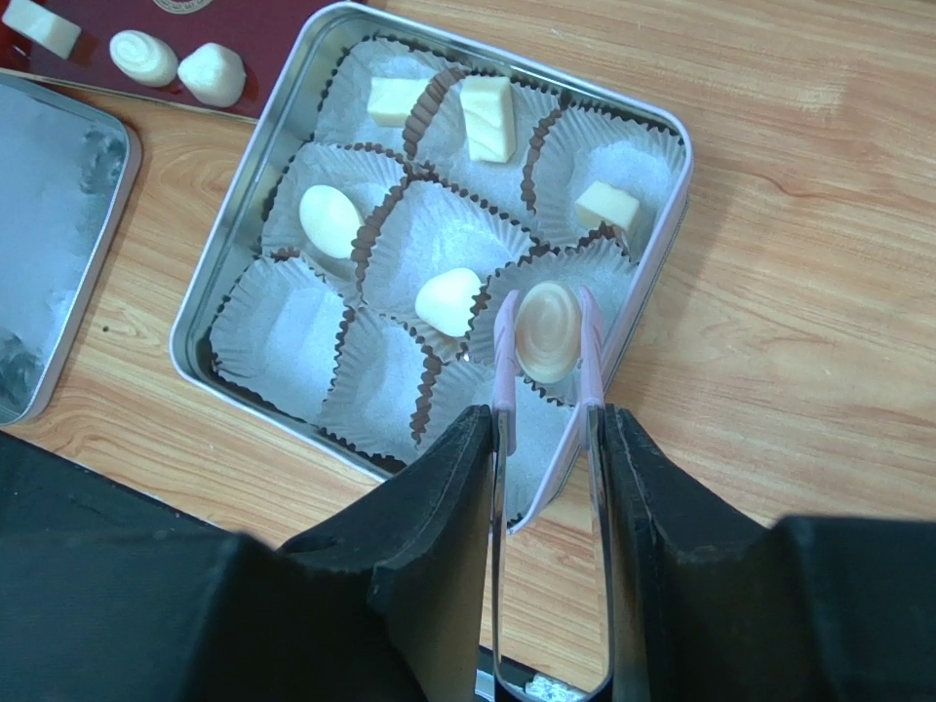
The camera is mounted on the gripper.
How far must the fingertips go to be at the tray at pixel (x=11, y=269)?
38.2 cm
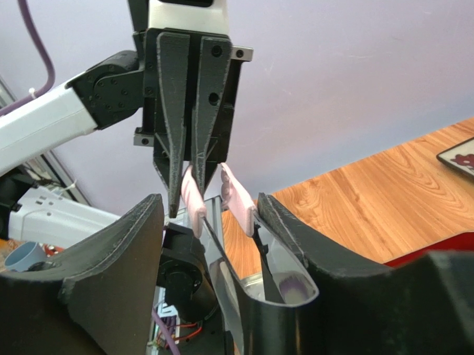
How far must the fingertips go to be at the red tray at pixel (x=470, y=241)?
44.7 cm
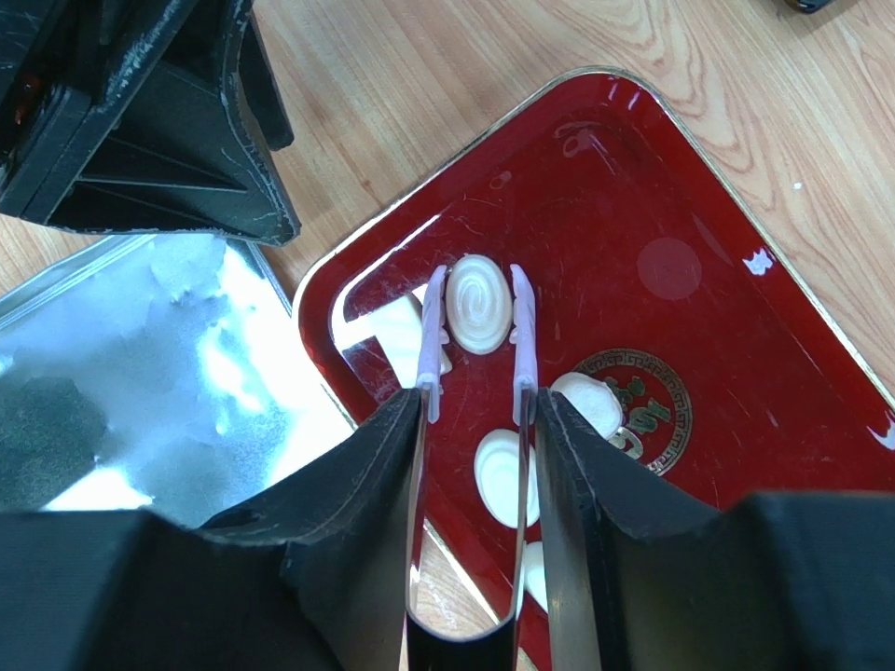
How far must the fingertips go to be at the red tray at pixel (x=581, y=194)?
12.5 cm
